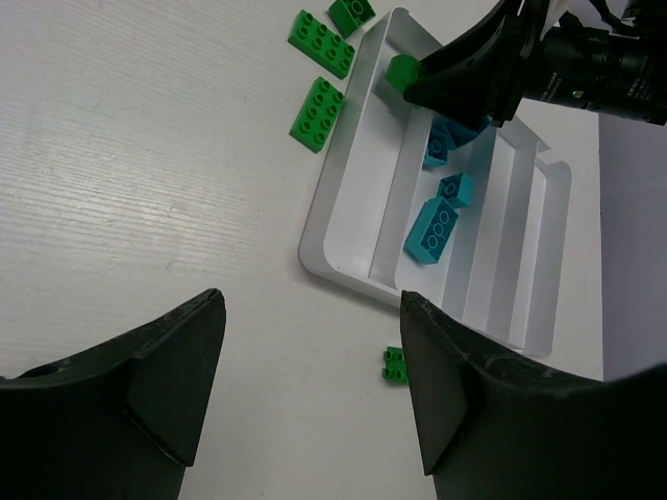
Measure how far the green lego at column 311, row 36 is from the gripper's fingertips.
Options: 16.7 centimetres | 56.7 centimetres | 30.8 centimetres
30.8 centimetres
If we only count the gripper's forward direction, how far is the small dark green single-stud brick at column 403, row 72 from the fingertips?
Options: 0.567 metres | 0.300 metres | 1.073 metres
0.300 metres
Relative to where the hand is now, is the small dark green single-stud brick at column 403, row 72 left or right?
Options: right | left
right
